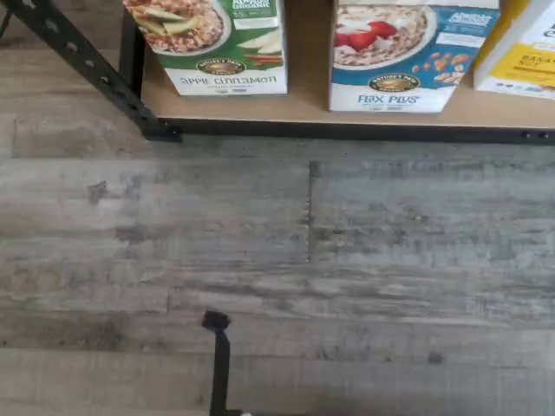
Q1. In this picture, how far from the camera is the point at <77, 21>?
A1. 725 mm

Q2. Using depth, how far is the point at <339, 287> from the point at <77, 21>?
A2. 508 mm

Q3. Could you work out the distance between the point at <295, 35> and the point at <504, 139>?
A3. 282 mm

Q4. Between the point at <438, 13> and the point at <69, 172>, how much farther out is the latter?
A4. 291 mm

